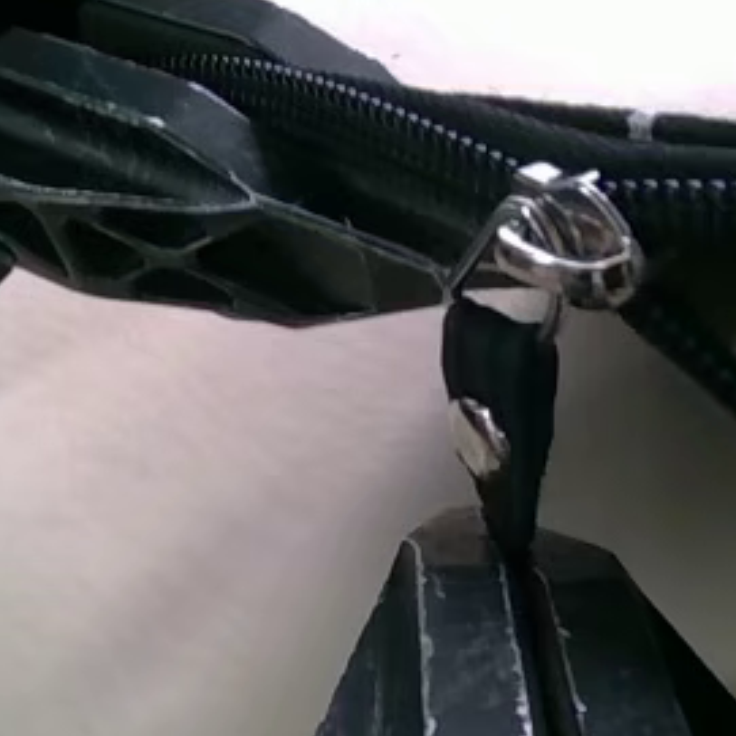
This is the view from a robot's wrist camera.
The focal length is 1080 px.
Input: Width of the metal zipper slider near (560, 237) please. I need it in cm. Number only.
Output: 1.0
